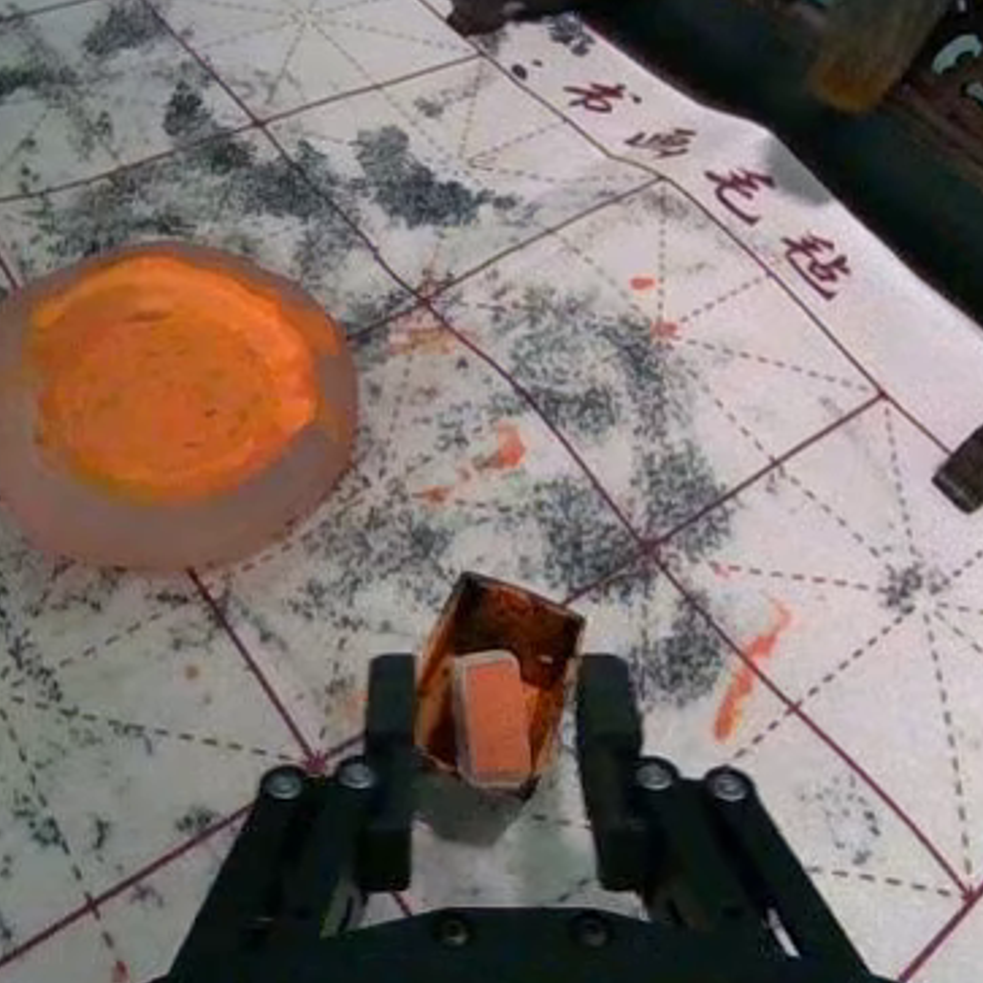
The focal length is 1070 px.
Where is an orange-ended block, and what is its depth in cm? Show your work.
Location: (494, 748)
Edges: (485, 654), (498, 789)
Size in pixels = √((498 − 485)² + (789 − 654)²) = 136 px
Physical size ≈ 2.0 cm
Distance from the camera = focal length × physical size ÷ size in pixels = 1070 × 2.0 ÷ 136 = 15.7 cm
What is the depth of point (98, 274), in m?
0.291
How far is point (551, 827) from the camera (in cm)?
22.3
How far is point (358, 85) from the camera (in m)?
0.389
